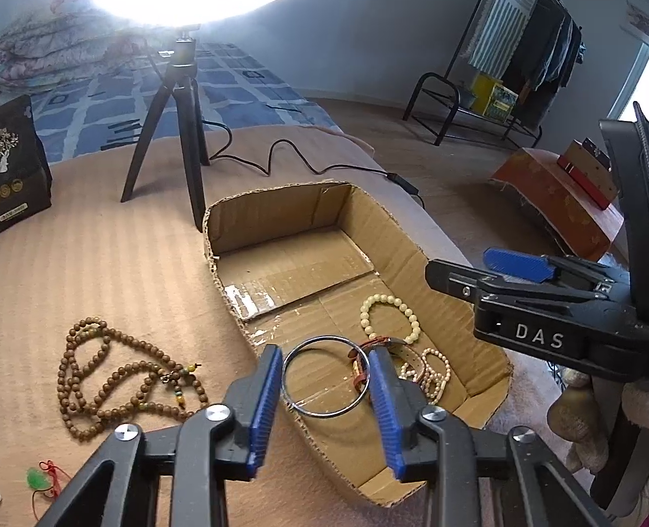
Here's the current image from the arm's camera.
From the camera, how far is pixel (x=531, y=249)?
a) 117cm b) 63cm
a
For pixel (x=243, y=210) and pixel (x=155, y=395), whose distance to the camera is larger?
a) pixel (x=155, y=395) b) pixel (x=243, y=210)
b
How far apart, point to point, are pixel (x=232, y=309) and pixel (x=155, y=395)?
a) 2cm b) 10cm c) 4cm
b
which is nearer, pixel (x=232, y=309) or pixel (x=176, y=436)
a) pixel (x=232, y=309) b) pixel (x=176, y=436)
b
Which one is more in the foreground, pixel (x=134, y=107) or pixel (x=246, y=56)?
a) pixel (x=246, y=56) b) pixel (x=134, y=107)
b
